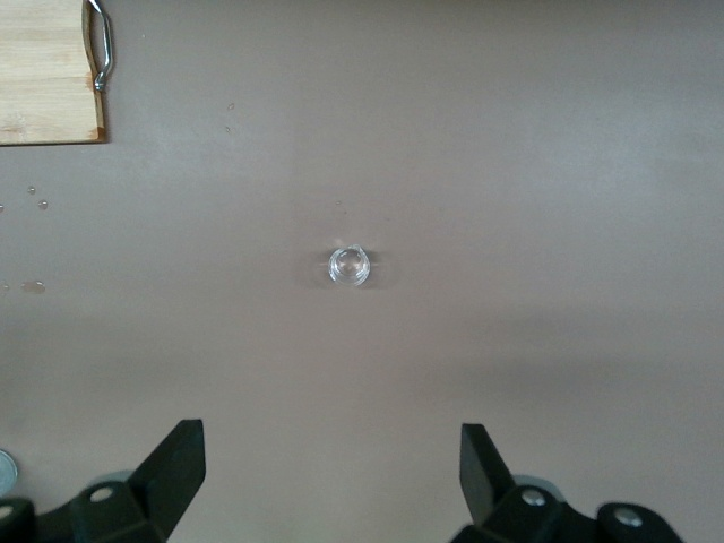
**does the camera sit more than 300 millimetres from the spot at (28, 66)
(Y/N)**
Y

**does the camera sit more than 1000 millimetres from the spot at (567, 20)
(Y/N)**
N

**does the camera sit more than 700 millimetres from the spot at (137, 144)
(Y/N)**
N

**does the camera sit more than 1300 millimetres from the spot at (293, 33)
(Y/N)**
N

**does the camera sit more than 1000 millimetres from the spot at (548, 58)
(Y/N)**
N

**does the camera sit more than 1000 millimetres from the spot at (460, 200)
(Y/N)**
N

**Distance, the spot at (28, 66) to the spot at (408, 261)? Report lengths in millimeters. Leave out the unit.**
520

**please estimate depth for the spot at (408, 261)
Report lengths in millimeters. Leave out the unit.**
576

